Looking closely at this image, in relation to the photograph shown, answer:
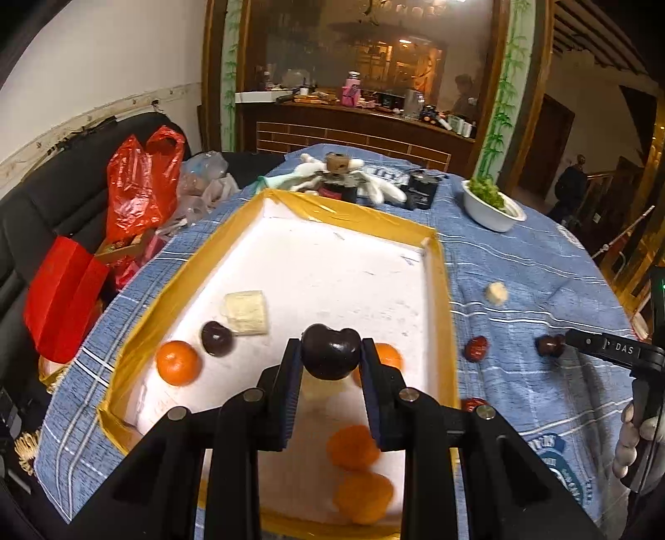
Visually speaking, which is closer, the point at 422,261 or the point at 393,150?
the point at 422,261

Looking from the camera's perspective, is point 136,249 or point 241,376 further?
point 136,249

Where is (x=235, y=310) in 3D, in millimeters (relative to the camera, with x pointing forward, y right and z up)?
(187, -74, -24)

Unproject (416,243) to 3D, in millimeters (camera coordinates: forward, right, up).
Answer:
(314, 110, 46)

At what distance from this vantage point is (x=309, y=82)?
3.453 feet

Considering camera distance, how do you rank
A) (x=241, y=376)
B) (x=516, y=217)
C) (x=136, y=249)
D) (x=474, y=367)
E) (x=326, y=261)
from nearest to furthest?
(x=241, y=376) < (x=474, y=367) < (x=326, y=261) < (x=516, y=217) < (x=136, y=249)

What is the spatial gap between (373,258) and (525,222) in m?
0.48

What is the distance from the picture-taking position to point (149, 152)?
0.54m

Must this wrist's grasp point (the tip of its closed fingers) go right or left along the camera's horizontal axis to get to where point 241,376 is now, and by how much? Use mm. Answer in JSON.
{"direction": "left", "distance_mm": 69}

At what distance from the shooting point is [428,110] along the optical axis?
0.97 metres

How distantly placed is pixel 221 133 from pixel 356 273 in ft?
5.14

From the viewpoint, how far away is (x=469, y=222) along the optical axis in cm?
42.6

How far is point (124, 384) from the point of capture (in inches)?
4.91

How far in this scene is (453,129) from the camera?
0.95m

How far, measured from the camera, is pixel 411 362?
20.6 centimetres

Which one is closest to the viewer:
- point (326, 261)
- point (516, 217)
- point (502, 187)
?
point (326, 261)

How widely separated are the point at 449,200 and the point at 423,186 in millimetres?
103

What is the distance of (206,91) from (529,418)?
173.4 cm

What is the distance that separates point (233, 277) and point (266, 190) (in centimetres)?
12.9

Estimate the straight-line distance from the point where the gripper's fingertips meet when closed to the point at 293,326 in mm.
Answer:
94

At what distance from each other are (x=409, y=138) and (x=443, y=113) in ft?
0.91

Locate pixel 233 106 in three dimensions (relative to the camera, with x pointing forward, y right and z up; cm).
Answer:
(118.3, -57.9, 103.1)

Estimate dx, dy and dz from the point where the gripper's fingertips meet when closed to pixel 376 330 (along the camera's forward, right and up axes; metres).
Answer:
(0.097, 0.041, -0.012)

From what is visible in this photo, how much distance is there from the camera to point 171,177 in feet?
1.87

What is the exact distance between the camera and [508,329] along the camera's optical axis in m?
0.24

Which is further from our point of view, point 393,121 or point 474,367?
point 393,121

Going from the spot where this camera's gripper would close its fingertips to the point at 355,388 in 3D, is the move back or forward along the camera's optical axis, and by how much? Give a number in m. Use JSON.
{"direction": "forward", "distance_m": 0.053}
